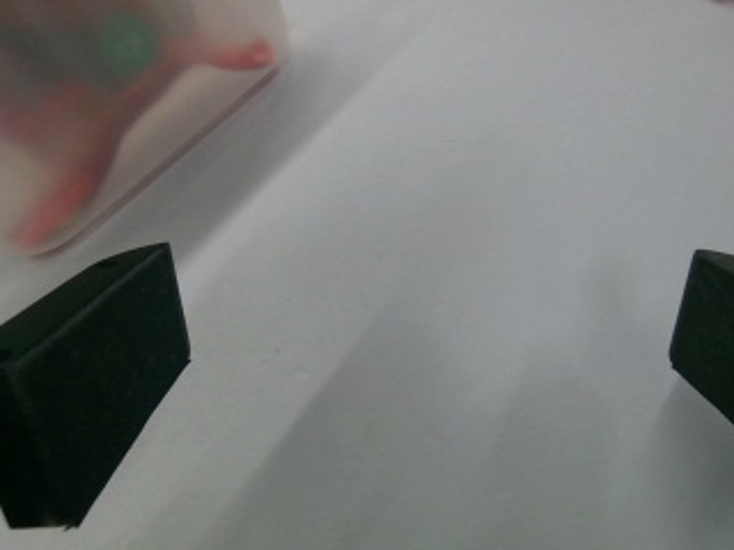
Q1. For this image, determine the depth of the spot at (294, 521). Report lengths in centimetres. Use a full sentence.
A1. The distance from the camera to the spot at (294, 521) is 11.7 centimetres.

Q2. How far is the spot at (581, 209) located from the bin at (56, 113) in centimetres? Use a full sentence.
A2. The estimated distance from the bin at (56, 113) to the spot at (581, 209) is 15.1 centimetres.

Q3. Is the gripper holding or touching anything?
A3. No, the gripper's jaws are open with nothing between them.

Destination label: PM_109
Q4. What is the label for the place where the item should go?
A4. PM_109

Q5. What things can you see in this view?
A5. I can see two dark gripper jaws, a pale surface, and a blurry translucent container with red and green things in it.

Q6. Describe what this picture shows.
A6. Two dark gripper jaws are spread apart over a plain whitish surface, with a blurry see-through container of red and green items at the top left.

Q7. Please determine whether the spot at (668, 507) is closer to the camera than the spot at (446, 338).
A7. Yes.

Q8. quick q: the bin at (56, 113) under 7.9 centimetres from the cam?
A8. No.

